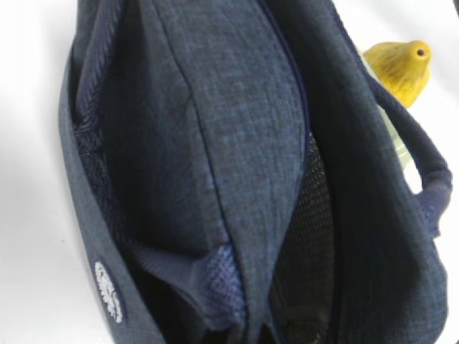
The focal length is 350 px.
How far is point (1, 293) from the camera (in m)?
0.271
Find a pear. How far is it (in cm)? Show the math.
Pixel: (401, 64)
Edge pixels: (383, 42), (426, 85)
Size in pixels = sqrt((426 - 383)**2 + (85 - 42)**2) = 61 px
Actual size ~ 5.7 cm
Distance from the camera = focal length * actual size / size in pixels = 350 * 5.7 / 61 = 32.7 cm
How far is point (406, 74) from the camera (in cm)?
31.2
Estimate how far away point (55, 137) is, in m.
0.309
